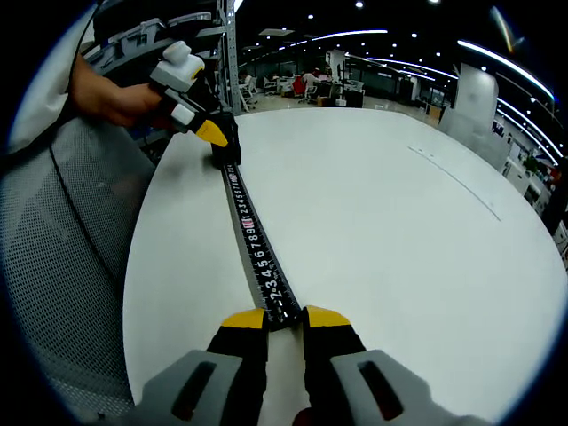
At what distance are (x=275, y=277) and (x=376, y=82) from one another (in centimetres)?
657.9

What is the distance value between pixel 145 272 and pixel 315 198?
0.211 metres

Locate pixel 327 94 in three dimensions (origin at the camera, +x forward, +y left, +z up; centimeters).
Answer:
(372.1, -97.8, 301.1)

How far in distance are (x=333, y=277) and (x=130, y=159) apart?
0.385 meters

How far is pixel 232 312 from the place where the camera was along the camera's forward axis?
12.7cm

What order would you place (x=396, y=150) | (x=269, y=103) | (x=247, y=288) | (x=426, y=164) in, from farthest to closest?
(x=269, y=103), (x=396, y=150), (x=426, y=164), (x=247, y=288)

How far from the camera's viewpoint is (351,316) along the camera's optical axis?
0.402 feet

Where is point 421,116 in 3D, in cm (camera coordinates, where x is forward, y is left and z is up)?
(372.7, -381.0, 293.0)

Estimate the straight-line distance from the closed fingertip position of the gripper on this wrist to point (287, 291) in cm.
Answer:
1.1

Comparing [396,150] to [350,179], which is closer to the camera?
[350,179]

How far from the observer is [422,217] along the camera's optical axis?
197 mm

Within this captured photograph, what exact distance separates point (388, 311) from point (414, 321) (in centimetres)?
2.8

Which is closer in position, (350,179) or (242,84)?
(350,179)

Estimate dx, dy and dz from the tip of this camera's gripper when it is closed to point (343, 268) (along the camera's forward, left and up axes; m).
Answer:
(0.028, -0.045, 0.019)

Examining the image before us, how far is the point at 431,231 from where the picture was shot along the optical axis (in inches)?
7.09

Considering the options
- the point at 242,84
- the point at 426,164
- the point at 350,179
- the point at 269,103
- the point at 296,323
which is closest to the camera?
the point at 296,323

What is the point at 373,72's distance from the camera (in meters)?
4.018

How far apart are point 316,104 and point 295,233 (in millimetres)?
4724

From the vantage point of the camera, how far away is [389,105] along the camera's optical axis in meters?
4.095

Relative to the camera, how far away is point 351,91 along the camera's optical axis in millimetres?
3570

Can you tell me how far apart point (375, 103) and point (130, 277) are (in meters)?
5.732

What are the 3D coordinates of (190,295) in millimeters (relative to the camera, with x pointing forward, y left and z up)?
(135, 82, -64)

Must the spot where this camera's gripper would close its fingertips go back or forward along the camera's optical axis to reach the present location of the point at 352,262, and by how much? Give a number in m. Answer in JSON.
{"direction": "forward", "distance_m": 0.033}

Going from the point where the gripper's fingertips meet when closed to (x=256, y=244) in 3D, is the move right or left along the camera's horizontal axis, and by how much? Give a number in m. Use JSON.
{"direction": "left", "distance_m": 0.031}

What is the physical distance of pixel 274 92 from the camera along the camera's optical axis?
193.33 inches

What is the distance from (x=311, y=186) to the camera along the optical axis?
24.1cm

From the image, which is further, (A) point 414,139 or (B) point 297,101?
(B) point 297,101
